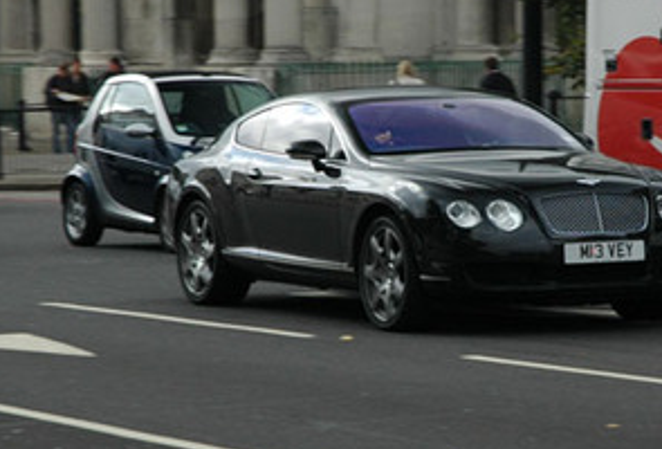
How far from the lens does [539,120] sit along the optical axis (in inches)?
622

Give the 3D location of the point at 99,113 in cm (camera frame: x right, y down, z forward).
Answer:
(-224, -108, 2419)

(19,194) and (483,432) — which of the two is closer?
(483,432)

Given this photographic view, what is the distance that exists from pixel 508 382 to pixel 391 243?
2687 millimetres

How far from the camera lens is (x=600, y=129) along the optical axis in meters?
21.2

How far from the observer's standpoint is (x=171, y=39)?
59.4 meters

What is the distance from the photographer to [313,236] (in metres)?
15.5

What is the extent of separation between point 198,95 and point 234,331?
9242mm

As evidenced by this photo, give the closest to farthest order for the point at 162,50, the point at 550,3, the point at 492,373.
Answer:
the point at 492,373, the point at 550,3, the point at 162,50

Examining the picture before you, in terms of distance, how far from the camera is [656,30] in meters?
20.6

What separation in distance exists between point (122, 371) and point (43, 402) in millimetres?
1304

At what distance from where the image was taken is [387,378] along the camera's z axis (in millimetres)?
12288

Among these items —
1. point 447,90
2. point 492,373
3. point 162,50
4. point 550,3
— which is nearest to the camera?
point 492,373

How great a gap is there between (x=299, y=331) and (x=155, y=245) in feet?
31.9

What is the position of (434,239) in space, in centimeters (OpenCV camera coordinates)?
(59, 8, 1408)

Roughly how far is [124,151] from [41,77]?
3606cm

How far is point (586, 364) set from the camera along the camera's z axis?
12711 mm

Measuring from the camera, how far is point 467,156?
15.0 m

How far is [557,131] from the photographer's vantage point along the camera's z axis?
1571cm

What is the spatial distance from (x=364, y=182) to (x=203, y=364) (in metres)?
2.19

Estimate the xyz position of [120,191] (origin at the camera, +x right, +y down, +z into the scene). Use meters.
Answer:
(-2.01, -0.31, 23.74)

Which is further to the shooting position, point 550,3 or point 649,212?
point 550,3

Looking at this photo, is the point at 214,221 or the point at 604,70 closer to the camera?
the point at 214,221
